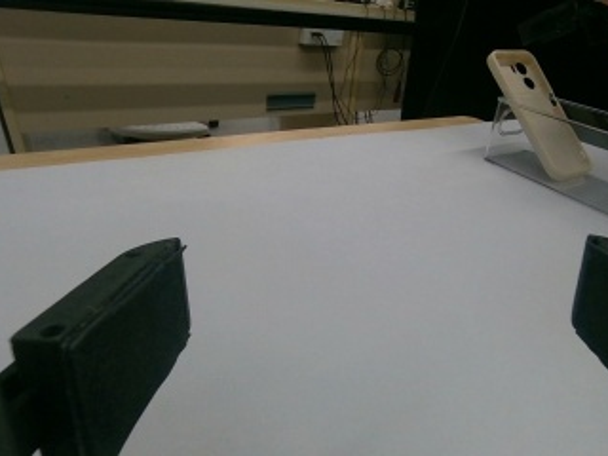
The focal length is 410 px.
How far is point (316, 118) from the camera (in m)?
1.733
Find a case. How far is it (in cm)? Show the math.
Position in the image: (542, 114)
Endpoints: (499, 49), (570, 180)
Span in the image = √((570 − 499)² + (180 − 49)²) = 149 px
Physical span ≈ 17.4 cm
Depth = focal length × physical span ÷ span in the image = 410 × 17.4 ÷ 149 = 47.9 cm
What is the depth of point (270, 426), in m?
0.167
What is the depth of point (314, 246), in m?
0.289
